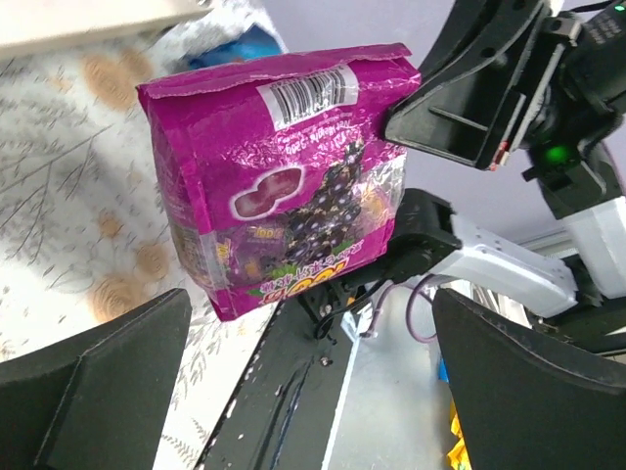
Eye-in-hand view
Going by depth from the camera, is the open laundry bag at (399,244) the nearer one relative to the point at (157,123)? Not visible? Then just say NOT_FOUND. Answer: NOT_FOUND
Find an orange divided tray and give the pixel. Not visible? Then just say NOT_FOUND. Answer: NOT_FOUND
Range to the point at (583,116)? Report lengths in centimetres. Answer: 32.2
